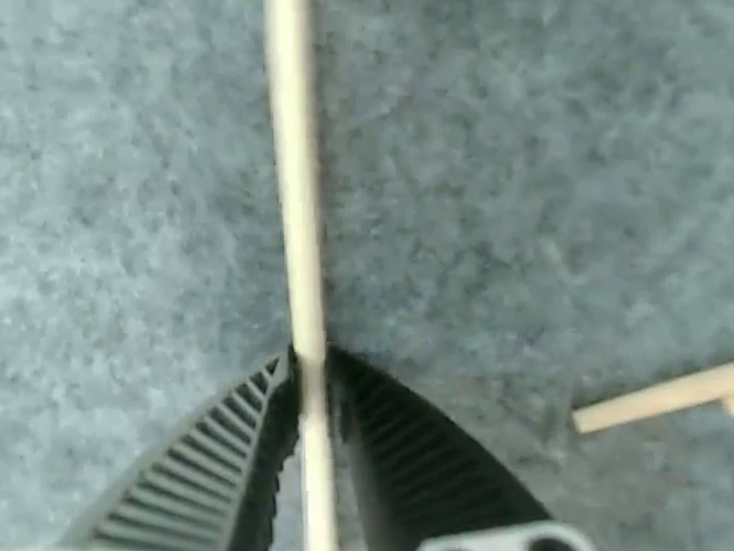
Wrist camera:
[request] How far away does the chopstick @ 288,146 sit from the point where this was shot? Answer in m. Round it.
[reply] Estimated at 0.11 m.
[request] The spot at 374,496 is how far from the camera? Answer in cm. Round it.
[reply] Approximately 9 cm.
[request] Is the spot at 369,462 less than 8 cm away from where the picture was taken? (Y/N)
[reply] N.
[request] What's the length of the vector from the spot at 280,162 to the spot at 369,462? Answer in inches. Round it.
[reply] Approximately 2 in.
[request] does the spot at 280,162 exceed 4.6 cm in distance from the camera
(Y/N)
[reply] Y.
